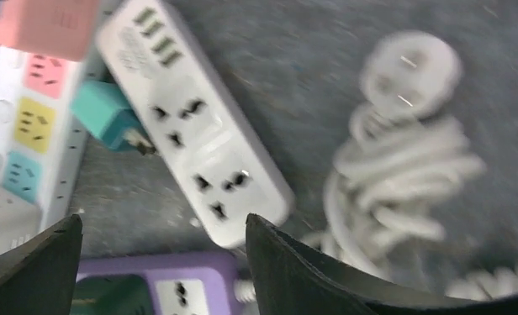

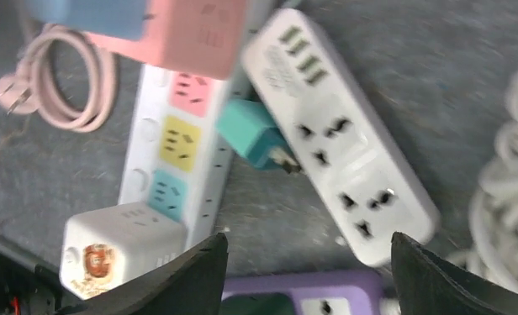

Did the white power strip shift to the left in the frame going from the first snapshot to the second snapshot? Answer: no
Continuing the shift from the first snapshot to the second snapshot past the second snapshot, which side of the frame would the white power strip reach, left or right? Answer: right
